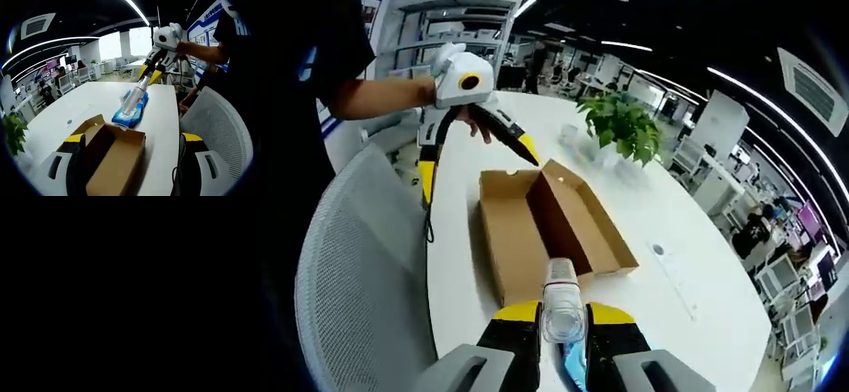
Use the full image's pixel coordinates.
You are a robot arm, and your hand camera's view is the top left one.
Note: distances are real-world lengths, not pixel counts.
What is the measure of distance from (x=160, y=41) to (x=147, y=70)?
0.097m

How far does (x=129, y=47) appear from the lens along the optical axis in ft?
14.830

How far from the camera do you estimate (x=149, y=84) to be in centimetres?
23.2

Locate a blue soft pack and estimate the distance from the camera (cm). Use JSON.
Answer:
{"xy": [131, 111], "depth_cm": 24.3}

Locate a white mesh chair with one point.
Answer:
(220, 126)

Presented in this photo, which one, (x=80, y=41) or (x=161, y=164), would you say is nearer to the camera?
(x=161, y=164)

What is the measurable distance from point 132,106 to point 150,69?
123 millimetres

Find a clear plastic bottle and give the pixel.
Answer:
[133,97]

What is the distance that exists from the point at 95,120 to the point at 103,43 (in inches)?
239.81

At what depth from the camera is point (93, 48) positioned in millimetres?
5006

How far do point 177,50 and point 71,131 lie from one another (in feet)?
1.944

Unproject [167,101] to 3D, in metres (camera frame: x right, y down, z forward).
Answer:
(0.226, 0.028, 0.551)

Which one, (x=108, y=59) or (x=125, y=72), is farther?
(x=108, y=59)

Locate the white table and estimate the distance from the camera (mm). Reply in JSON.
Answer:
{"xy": [81, 102], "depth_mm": 630}

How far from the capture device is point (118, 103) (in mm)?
572

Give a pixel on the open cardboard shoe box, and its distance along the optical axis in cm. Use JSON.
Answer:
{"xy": [110, 159], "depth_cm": 24.3}

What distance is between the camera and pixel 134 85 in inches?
33.24

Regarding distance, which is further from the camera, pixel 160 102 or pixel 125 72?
pixel 125 72

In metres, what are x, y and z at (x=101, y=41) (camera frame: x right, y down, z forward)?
(-2.199, -3.814, 4.700)

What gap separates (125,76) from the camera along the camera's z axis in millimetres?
3960

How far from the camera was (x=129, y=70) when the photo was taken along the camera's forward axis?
13.223 ft

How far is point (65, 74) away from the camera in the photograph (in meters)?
1.861
